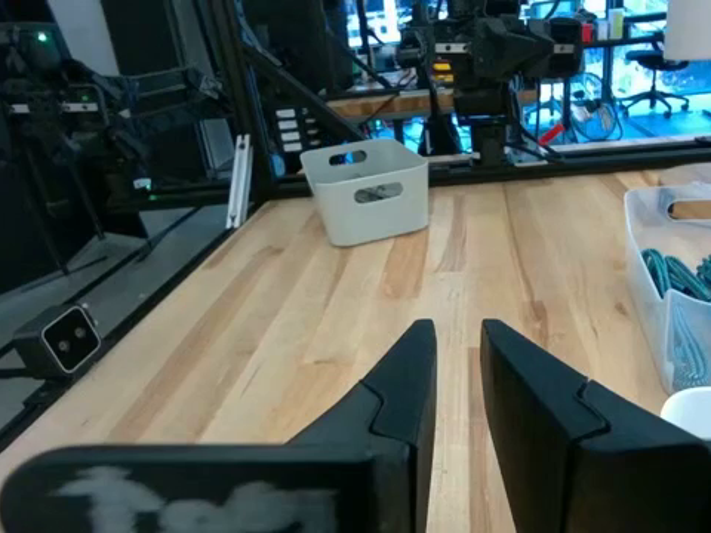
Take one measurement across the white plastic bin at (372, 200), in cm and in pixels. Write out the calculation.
Actual span ≈ 13.1 cm
Edges: (315, 201), (426, 176)
Apparent span = √((426 − 315)² + (201 − 176)²) = 114 px
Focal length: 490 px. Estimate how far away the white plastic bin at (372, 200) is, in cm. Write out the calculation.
Depth = focal length × actual span / apparent span = 490 × 13.1 / 114 = 56.3 cm
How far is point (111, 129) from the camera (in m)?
0.733
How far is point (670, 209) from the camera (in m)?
0.529
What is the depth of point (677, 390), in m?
0.306
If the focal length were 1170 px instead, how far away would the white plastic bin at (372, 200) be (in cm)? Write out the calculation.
Depth = focal length × actual span / apparent span = 1170 × 13.1 / 114 = 134.4 cm
